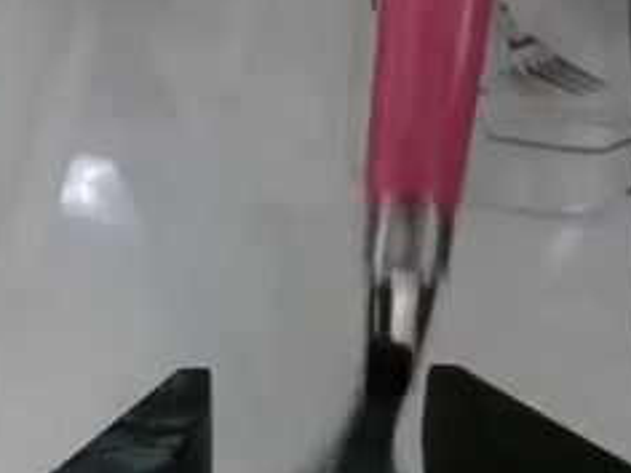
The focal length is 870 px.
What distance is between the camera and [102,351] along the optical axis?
394 mm

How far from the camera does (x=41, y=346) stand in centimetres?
38.9

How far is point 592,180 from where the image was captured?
0.490 metres

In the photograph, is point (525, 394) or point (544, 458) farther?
point (525, 394)

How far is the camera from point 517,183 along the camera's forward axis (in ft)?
1.575

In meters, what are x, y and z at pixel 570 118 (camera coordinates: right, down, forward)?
(0.141, -0.066, 0.505)

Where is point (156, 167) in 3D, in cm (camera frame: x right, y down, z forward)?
(-8.3, -3.6, 44.4)

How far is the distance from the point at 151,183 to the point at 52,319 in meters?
0.088

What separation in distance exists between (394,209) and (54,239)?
1.116 feet

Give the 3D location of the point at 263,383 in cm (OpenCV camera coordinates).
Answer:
(-2.5, 6.9, 40.3)

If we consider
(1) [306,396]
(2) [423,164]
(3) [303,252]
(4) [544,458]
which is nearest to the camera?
(4) [544,458]

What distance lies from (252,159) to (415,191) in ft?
1.180

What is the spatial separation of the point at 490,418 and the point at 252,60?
41.9 centimetres

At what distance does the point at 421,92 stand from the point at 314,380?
31.7 cm

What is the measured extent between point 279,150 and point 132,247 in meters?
0.097

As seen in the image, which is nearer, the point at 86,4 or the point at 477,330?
the point at 477,330

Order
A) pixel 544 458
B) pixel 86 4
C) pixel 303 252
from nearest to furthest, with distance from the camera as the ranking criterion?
pixel 544 458
pixel 303 252
pixel 86 4

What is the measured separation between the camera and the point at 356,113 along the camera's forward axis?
0.484 meters

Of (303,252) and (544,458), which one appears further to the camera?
(303,252)

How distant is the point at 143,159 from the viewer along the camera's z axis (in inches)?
17.53

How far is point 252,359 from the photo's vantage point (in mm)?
408

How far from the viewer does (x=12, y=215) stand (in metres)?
0.416

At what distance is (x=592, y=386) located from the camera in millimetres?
436
